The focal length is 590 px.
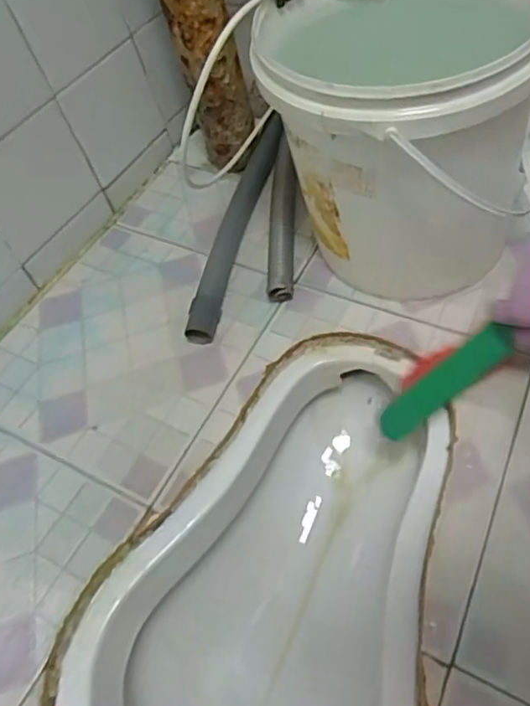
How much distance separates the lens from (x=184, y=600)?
0.711 m

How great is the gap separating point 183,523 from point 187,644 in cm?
14.9

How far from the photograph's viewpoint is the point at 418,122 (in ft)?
1.452

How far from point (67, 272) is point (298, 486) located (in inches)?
16.05

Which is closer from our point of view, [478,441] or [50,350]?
[478,441]

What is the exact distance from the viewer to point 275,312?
2.380ft

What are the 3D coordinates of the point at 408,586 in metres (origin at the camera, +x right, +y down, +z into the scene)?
(0.135, 0.206, 0.582)

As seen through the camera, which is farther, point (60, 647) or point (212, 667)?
point (212, 667)

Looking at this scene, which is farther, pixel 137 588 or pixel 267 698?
pixel 267 698

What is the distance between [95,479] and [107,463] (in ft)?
0.059

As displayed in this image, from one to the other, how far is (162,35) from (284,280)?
16.15 inches

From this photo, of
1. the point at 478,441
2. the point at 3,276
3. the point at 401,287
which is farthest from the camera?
the point at 3,276

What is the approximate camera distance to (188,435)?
66.1cm

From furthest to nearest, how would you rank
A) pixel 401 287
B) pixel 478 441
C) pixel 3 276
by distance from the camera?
pixel 3 276 → pixel 401 287 → pixel 478 441

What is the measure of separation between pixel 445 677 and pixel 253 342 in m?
0.365

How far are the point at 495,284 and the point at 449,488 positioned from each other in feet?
0.780

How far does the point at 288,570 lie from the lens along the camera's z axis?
0.731 metres

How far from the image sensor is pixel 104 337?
2.463 feet

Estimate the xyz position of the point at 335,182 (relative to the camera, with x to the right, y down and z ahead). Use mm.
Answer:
(69, -169, 556)

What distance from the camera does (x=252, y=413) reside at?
0.672 meters

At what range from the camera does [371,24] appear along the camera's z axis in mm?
611

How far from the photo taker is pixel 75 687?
0.568 metres

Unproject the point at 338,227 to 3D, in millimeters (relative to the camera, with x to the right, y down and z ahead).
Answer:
(81, -139, 623)
